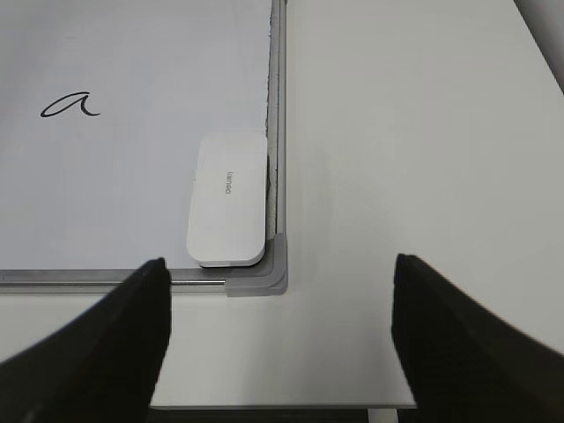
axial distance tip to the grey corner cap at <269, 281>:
0.170 meters
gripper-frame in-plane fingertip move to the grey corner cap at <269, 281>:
left 0.005 meters and down 0.121 meters
